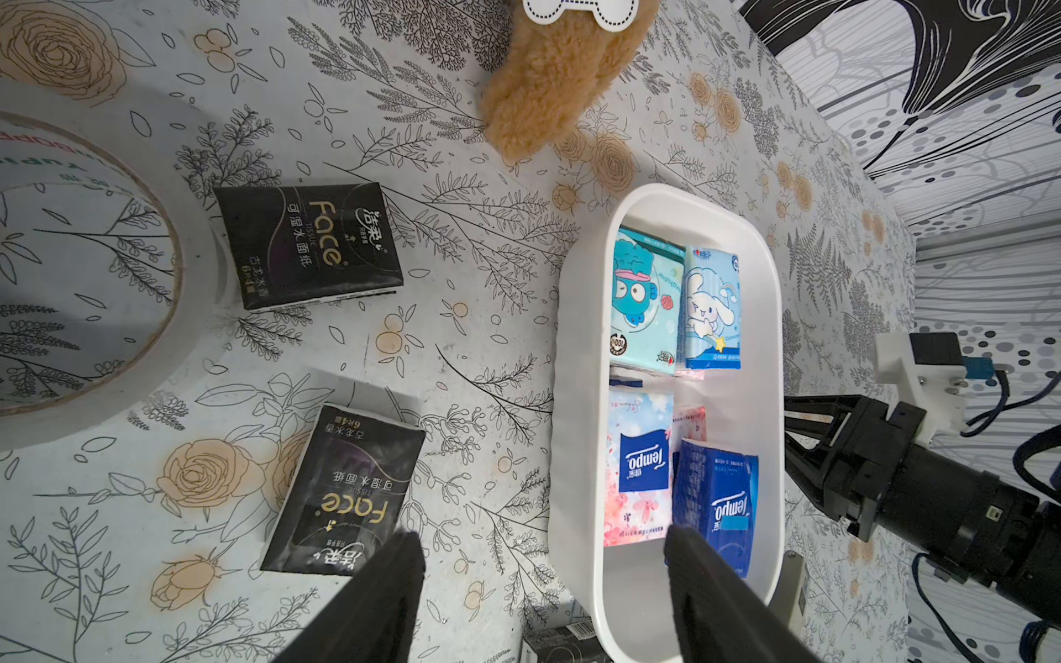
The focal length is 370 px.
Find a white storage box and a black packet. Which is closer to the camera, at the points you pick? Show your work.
White storage box: at (631, 601), depth ≈ 21.6 cm
Black packet: at (344, 500), depth ≈ 16.0 cm
Compare the depths: 16.0 < 21.6
Closer: black packet
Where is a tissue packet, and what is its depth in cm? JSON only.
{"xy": [709, 341], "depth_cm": 23.0}
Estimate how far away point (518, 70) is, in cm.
20.7
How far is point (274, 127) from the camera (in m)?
0.176
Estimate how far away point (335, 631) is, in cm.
6.5
